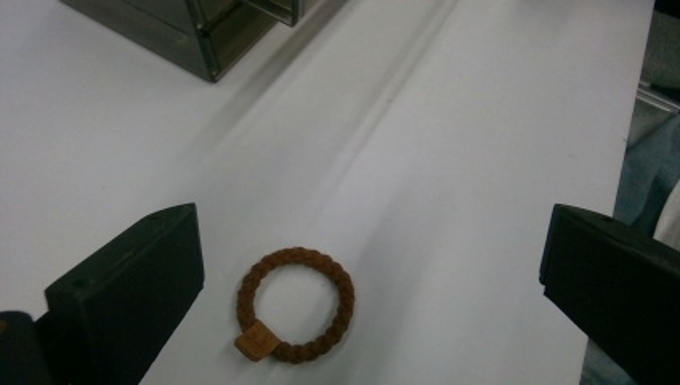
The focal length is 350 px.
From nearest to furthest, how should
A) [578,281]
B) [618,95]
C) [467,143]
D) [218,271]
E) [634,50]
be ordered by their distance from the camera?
1. [578,281]
2. [218,271]
3. [467,143]
4. [618,95]
5. [634,50]

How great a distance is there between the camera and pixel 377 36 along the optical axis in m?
0.250

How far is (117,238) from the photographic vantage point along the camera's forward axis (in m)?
0.070

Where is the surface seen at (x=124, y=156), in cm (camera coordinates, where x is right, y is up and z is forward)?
(-11.8, 1.9, 19.0)

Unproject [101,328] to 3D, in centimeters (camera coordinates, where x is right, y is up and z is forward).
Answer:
(-3.8, -2.2, 5.6)

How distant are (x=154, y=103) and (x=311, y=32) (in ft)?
0.380

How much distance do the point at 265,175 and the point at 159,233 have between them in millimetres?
123

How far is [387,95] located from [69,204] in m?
0.189

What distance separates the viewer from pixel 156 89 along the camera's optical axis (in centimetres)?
21.1

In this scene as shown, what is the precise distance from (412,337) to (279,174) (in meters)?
0.109

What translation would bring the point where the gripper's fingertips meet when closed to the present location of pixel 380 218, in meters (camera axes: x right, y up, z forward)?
(0.012, -0.008, 0.076)

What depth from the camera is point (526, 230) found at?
0.194m

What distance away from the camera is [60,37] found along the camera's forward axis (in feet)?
0.725

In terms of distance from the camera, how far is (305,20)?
9.87 inches

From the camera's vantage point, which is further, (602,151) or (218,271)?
(602,151)

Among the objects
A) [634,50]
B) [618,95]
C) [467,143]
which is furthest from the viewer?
[634,50]

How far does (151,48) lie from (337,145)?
0.135 meters

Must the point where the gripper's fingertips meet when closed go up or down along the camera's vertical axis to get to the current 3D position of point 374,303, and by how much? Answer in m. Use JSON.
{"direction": "down", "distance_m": 0.048}

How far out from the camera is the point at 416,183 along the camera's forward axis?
0.656 ft

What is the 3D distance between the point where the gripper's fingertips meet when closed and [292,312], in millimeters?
78

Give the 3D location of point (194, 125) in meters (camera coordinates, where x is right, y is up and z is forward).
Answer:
(-0.084, 0.039, 0.203)

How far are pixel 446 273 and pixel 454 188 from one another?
0.166 ft

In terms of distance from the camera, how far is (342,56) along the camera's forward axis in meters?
0.238

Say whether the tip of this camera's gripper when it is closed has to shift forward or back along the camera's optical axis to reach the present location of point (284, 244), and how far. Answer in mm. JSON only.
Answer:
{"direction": "forward", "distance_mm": 65}

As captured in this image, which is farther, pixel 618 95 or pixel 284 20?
pixel 618 95

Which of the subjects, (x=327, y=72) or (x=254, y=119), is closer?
(x=254, y=119)

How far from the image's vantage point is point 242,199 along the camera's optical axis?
7.31 inches
